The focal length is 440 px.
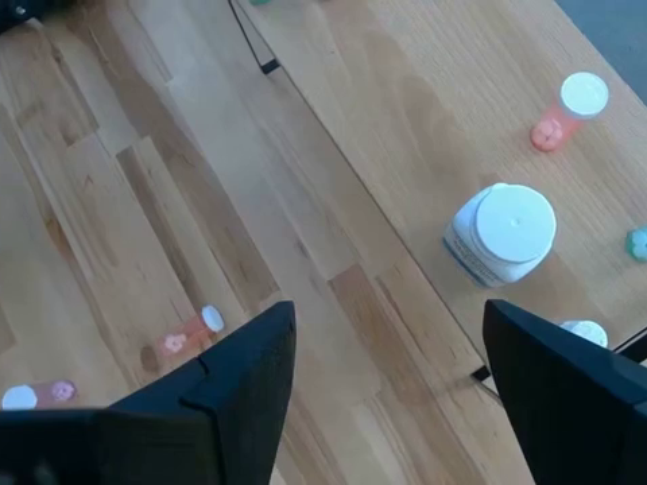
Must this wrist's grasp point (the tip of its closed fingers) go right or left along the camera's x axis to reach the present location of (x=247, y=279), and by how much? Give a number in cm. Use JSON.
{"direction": "left", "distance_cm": 9.7}

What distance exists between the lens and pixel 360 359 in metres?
0.433

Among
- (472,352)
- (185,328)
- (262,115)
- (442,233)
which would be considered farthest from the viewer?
(262,115)

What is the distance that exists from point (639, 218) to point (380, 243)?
0.232 meters

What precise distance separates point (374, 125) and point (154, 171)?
0.287 m

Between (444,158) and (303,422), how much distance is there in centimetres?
28.6

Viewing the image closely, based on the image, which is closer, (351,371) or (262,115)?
(351,371)

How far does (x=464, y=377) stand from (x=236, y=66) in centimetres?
41.8

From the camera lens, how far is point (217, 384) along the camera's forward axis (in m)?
0.066

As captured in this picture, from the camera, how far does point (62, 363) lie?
1.540 ft

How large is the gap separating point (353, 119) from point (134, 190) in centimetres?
29.2

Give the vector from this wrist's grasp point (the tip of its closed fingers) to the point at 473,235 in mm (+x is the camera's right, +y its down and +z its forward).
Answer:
(57, -23, 105)

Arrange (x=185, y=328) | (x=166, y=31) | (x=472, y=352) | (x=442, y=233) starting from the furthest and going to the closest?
1. (x=166, y=31)
2. (x=185, y=328)
3. (x=472, y=352)
4. (x=442, y=233)

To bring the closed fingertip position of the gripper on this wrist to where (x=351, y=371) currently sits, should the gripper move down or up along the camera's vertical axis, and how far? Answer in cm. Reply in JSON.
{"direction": "down", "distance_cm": 10.9}

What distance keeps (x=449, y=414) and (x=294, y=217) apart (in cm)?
25.1

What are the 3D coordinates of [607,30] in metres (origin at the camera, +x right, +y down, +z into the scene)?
(0.906, -0.679, 1.320)

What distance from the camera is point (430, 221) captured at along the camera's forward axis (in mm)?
297

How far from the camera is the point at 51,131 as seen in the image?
0.521 m

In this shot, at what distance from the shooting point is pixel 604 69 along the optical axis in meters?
0.299

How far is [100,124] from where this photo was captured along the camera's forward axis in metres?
0.515

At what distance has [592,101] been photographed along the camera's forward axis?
9.23 inches

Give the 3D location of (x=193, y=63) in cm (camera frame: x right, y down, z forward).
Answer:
(-14.8, -20.6, 51.4)

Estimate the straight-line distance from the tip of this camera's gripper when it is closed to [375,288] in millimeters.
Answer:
338

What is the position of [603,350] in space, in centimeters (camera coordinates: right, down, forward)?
(4.9, 1.9, 7.2)

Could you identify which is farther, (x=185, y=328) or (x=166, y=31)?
(x=166, y=31)

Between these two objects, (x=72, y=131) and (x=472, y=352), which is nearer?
(x=472, y=352)

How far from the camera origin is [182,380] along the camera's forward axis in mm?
67
